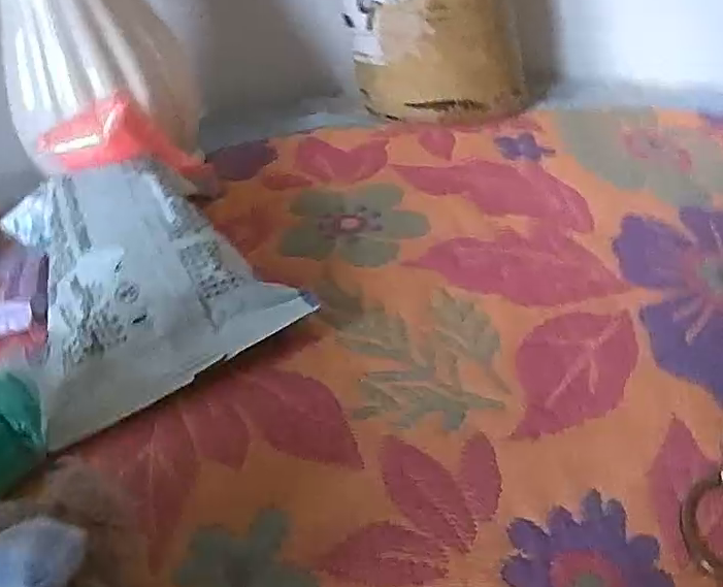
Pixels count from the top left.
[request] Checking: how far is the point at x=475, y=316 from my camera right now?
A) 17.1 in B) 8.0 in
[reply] B
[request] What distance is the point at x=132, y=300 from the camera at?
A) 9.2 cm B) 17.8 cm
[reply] B
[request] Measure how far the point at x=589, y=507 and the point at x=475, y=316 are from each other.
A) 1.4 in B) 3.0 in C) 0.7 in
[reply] B
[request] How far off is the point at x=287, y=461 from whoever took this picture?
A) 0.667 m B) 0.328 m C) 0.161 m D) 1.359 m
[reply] C
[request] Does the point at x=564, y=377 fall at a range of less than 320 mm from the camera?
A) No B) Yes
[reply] B
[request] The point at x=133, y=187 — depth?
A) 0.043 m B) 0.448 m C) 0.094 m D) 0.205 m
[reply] D
